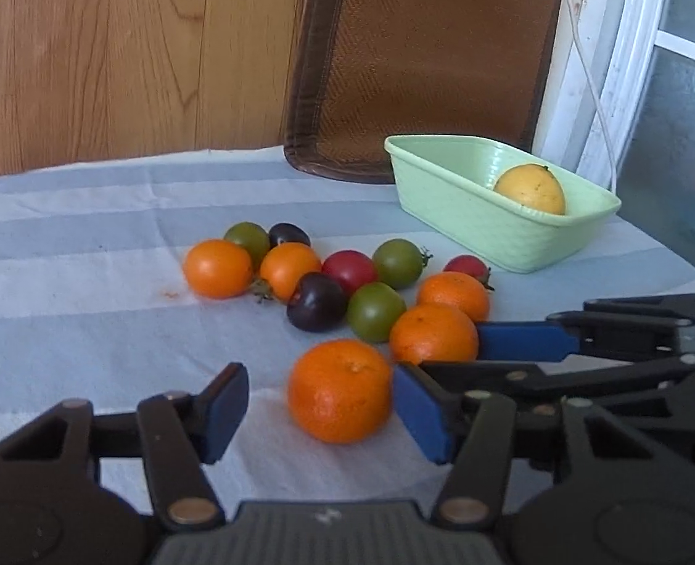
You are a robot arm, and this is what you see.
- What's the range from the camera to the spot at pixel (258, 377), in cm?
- about 19.5 cm
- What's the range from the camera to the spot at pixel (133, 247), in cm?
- about 26.3 cm
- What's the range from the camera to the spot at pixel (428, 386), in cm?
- about 12.2 cm
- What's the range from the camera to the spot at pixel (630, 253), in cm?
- about 40.5 cm
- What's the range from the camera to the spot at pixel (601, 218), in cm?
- about 32.0 cm
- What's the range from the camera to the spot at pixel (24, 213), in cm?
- about 27.9 cm
